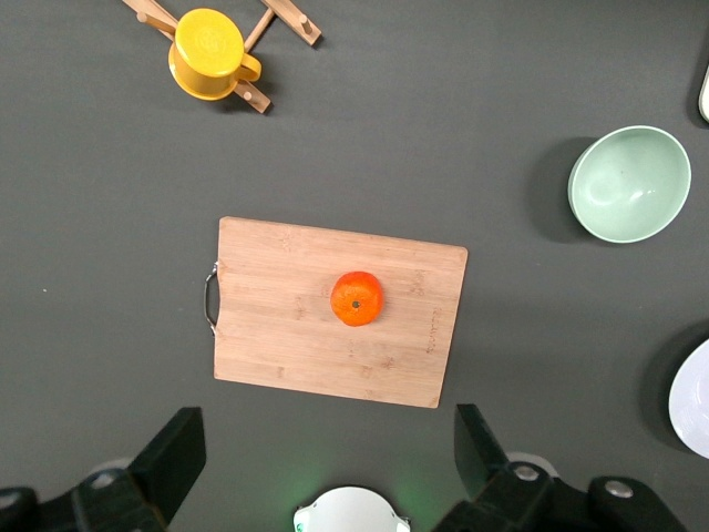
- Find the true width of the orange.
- 6.7 centimetres
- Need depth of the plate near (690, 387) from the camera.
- 58.5 centimetres
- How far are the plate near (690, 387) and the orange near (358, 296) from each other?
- 47.9 centimetres
